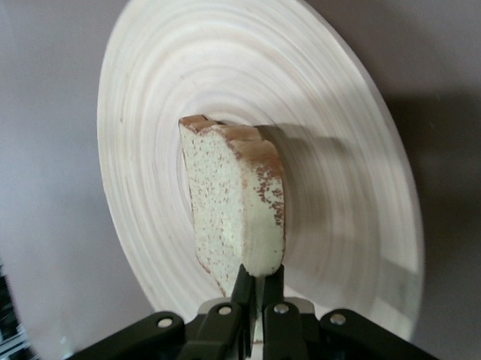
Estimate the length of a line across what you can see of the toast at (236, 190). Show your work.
Real span ≈ 7.1 cm
Edges: (227, 125), (248, 273)
Span in pixels = √((248 − 227)² + (273 − 125)²) = 149 px
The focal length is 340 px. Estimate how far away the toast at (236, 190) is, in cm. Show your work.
Depth = focal length × real span ÷ span in pixels = 340 × 7.1 ÷ 149 = 16.2 cm
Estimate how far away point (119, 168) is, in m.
0.32
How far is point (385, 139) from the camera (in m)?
0.14
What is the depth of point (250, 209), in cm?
14.0
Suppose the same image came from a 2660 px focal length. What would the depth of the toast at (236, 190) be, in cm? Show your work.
Depth = focal length × real span ÷ span in pixels = 2660 × 7.1 ÷ 149 = 126.8 cm
